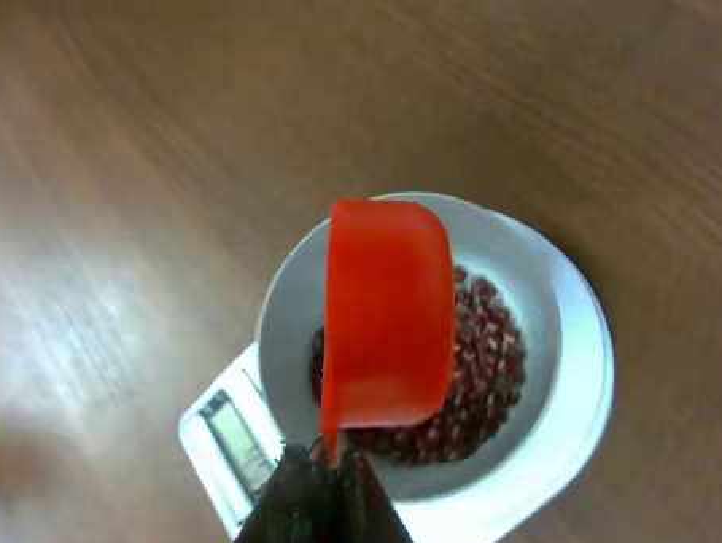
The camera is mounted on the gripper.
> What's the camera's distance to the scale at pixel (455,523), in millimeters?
227 millimeters.
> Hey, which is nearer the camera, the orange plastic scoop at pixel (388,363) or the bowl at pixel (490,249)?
The orange plastic scoop.
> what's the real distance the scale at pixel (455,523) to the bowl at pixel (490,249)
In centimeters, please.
12.1 centimeters.
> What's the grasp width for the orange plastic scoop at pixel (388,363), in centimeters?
2.9 centimeters.
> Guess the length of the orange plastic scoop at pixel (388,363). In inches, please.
2.1 inches.
